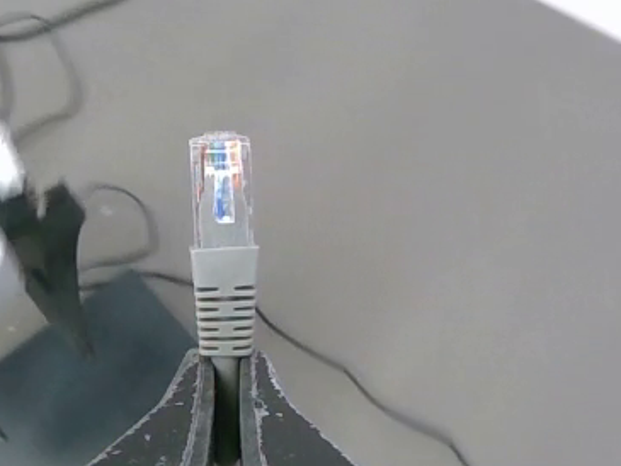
- By what amount is the surface at 598,160 deeper than the plug located at 222,227 (inches)?
- About 16 inches.
- How far would I have to move to get from the switch located at 72,380 to the surface at 480,291 in a straight line (inches)?
- About 11 inches.
- From this vantage point, how far off is the switch located at 72,380 (inches)?
- About 15 inches.
- Does the surface at 383,375 lie farther from the camera than the surface at 553,194?
- No.
- Next, the distance between the surface at 543,56 and the plug located at 222,227. In inches, please.
- About 21 inches.
